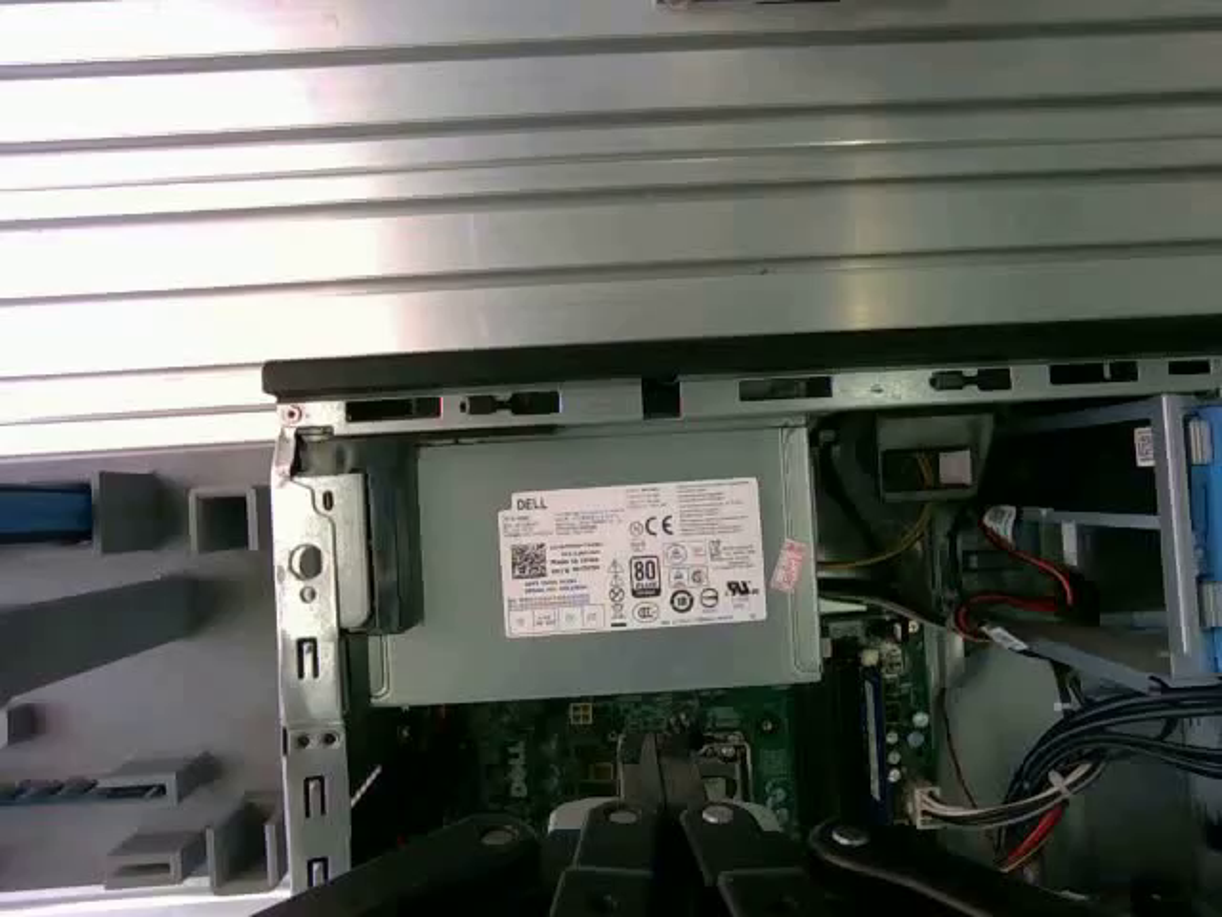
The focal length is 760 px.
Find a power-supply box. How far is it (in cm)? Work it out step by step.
Pixel: (611, 562)
Opposite edges: (419, 572), (810, 549)
Size in pixels = √((810 - 419)² + (572 - 549)²) = 392 px
Physical size ≈ 11.5 cm
Depth = focal length · physical size / size in pixels = 760 · 11.5 / 392 = 22.3 cm
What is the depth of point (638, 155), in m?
0.388
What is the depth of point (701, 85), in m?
0.389
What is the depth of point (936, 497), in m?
0.233
